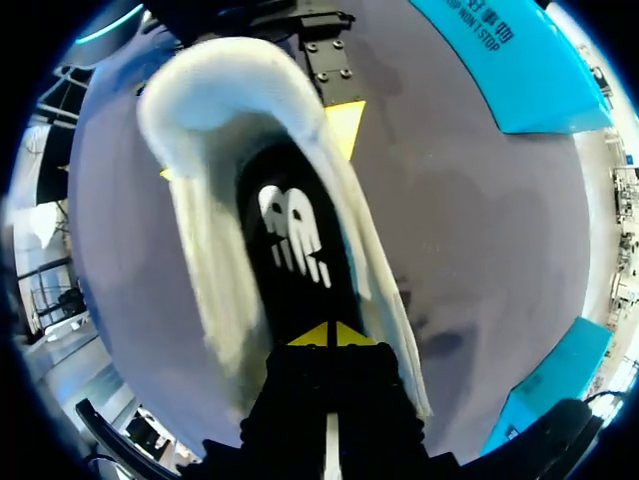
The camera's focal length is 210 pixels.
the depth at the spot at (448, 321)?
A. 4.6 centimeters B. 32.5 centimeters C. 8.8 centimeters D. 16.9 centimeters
D
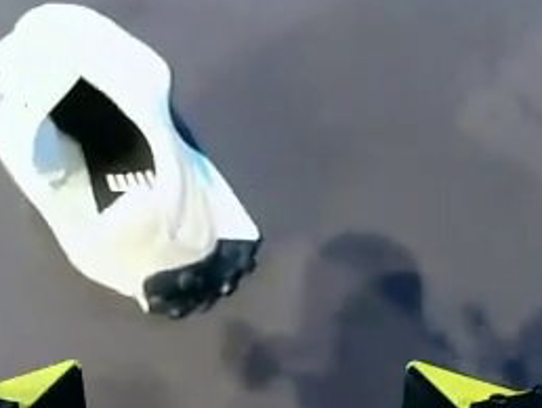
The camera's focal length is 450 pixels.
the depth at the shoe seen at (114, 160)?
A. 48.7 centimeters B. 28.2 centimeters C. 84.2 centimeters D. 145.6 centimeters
B
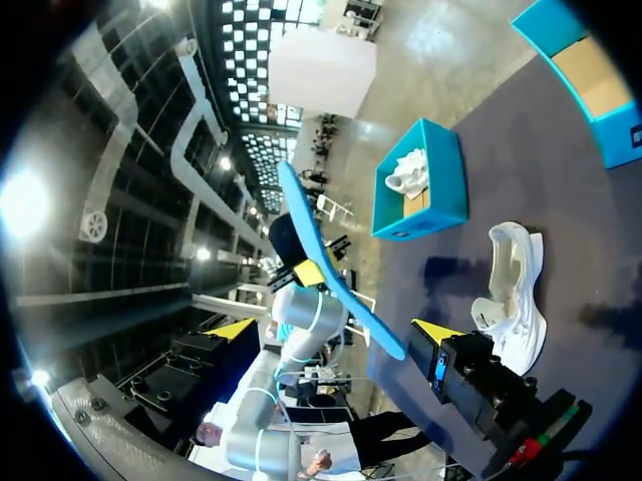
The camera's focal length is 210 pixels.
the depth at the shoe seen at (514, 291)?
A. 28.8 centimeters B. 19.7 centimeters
A
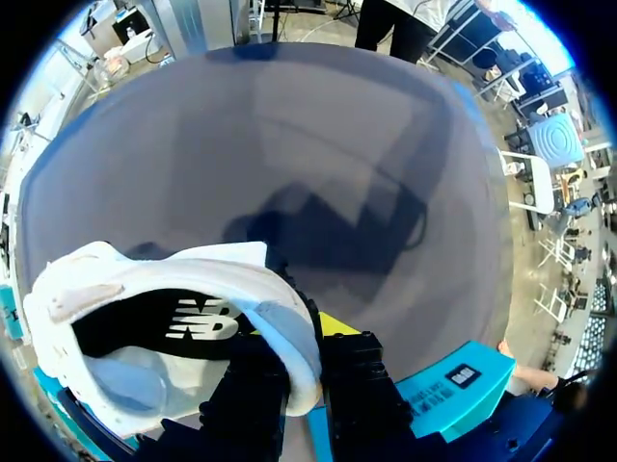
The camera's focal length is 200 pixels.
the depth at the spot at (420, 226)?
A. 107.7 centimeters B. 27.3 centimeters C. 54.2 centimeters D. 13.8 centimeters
B
